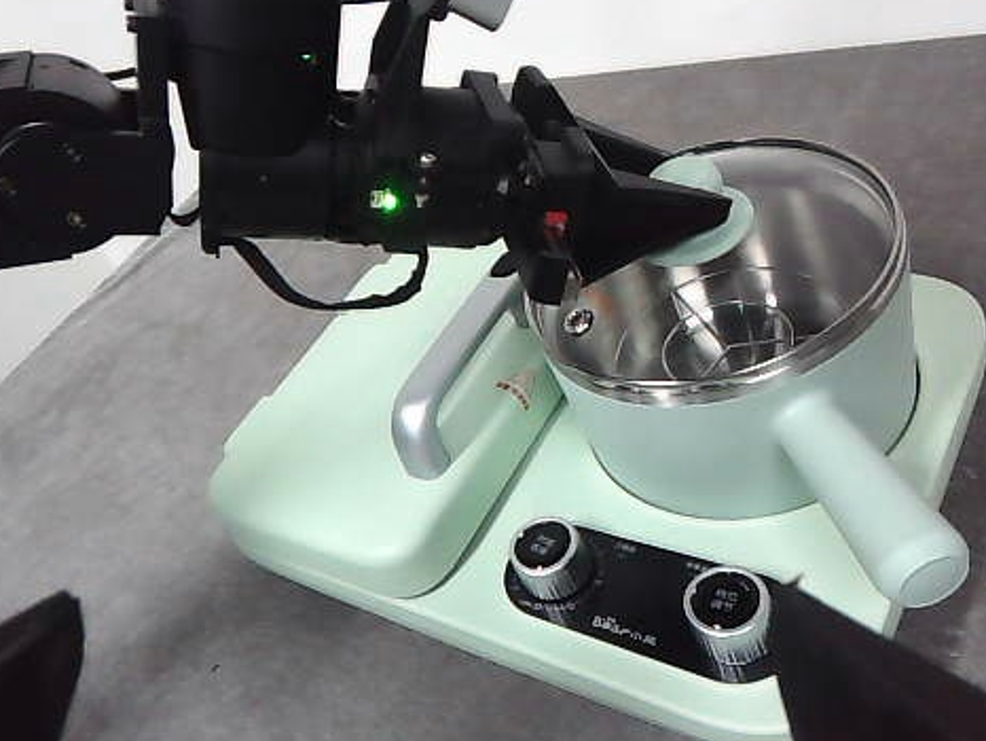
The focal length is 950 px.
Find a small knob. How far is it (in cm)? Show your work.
Location: (551, 562)
Edges: (528, 526), (573, 593)
Size in the image = √((573 - 528)² + (593 - 526)²) = 81 px
True size ≈ 3.6 cm
Depth = focal length · true size / size in the image = 950 · 3.6 / 81 = 42.2 cm
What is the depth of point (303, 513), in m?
0.492
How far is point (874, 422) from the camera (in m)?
0.389
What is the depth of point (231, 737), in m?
0.519
